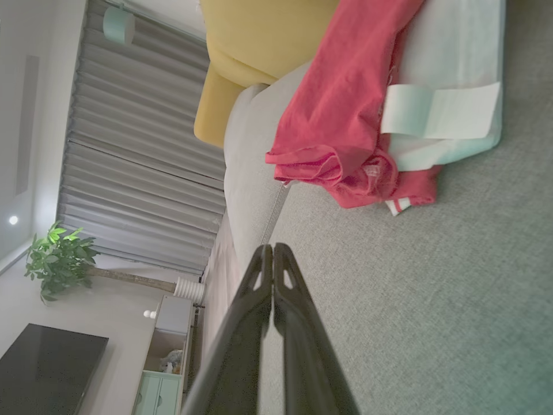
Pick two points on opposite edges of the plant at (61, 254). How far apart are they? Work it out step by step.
Physical span ≈ 78.2 cm
Endpoints: (54, 299), (66, 229)
Apparent span = √((66 - 54)² + (299 - 229)²) = 71 px
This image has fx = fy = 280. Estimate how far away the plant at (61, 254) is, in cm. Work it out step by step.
Depth = focal length · physical span / apparent span = 280 · 78.2 / 71 = 308.4 cm
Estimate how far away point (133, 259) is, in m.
3.987
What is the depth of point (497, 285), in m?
0.116
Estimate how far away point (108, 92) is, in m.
3.150
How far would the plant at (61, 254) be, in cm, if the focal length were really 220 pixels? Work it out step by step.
Depth = focal length · physical span / apparent span = 220 · 78.2 / 71 = 242.3 cm
